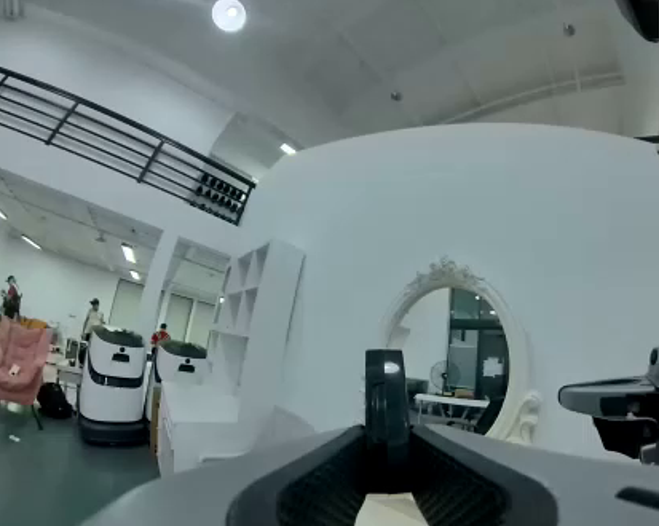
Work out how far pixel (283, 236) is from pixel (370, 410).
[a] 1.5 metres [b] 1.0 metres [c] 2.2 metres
c
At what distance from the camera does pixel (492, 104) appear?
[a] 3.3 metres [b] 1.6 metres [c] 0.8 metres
a
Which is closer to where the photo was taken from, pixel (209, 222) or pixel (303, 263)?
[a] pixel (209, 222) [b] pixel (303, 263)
b
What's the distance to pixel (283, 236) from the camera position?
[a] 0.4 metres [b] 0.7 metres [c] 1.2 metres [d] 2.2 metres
d
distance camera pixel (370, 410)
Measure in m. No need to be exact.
0.1 metres
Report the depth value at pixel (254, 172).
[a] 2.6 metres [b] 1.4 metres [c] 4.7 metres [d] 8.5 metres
c
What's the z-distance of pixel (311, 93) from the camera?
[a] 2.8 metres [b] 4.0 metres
b
